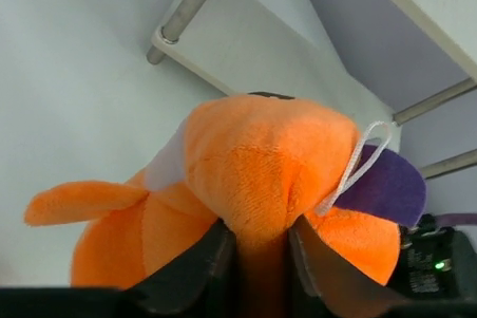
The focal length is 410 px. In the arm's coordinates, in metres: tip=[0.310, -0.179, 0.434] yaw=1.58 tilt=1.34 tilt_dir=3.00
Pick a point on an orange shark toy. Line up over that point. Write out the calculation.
Orange shark toy: pixel (254, 162)
Spot straight below the gripper: (261, 218)
Gap right in the picture ≈ -0.018 m
Gap up in the picture ≈ 0.009 m
Picture right, in the arm's axes = (cos(yaw), sin(yaw)) = (cos(1.58), sin(1.58)) = (-0.009, 1.000)
Picture up, in the arm's axes = (-sin(yaw), cos(yaw)) = (-1.000, -0.009)
Move = gap right × picture right + gap up × picture up = -0.018 × (-0.009, 1.000) + 0.009 × (-1.000, -0.009) = (-0.009, -0.018) m
Target = tip + move = (0.310, -0.179) + (-0.009, -0.018) = (0.301, -0.197) m
Distance to move = √((-0.009)² + (-0.018)²) = 0.02012 m
Already lined up (within 0.02 m)? 0.02012 ≥ 0.02, so no
